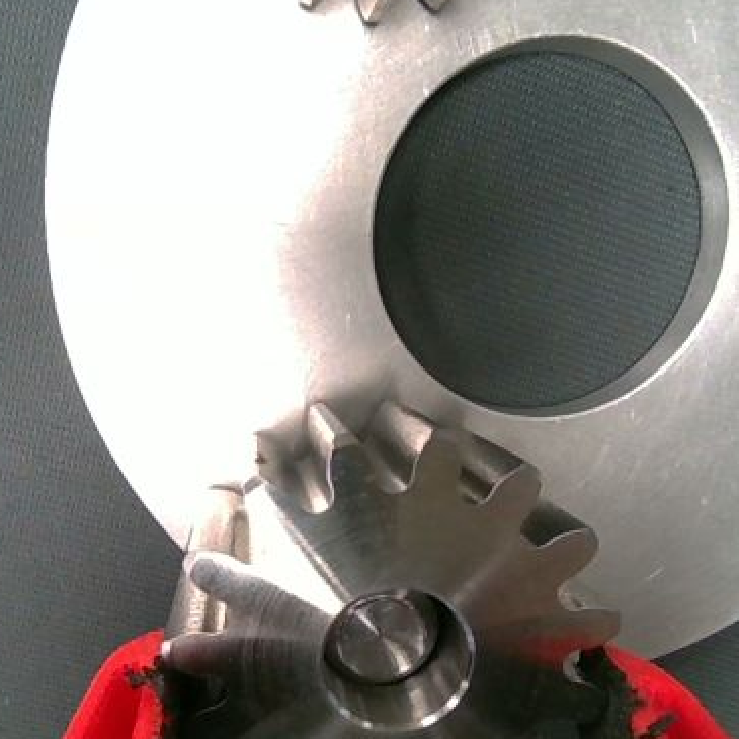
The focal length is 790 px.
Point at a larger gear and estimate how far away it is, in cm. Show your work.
Position in the image: (381, 624)
Endpoints: (194, 534), (537, 721)
Size in pixels = √((537 − 194)² + (721 − 534)²) = 391 px
True size ≈ 4.3 cm
Depth = focal length × true size / size in pixels = 790 × 4.3 / 391 = 8.7 cm
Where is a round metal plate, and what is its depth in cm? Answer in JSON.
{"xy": [227, 120], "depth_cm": 10.3}
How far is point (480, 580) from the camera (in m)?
0.082
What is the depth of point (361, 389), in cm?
11.4
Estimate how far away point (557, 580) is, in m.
0.084
